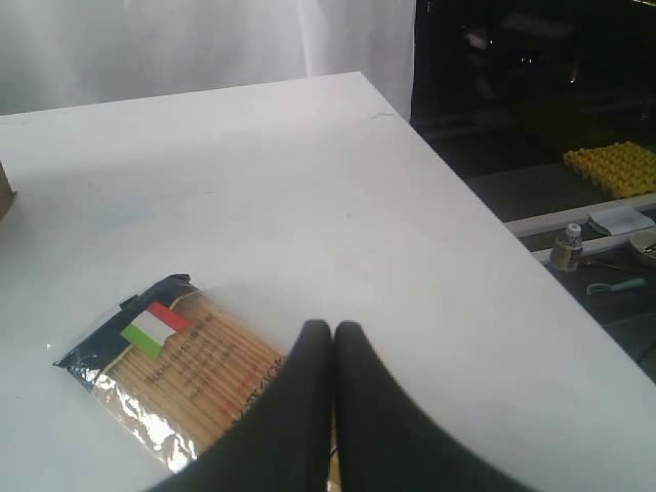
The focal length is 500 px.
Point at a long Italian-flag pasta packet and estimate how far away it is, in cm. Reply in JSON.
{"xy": [174, 366], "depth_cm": 29.9}
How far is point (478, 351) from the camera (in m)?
0.336
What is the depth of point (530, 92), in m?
1.869
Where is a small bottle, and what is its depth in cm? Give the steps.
Location: (568, 246)
Endpoints: (561, 271), (574, 223)
Apparent size = √((574 - 561)² + (271 - 223)²) = 50 px
Actual size ≈ 10.0 cm
Depth = focal length × actual size / apparent size = 500 × 10.0 / 50 = 100.0 cm
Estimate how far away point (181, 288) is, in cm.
34.3
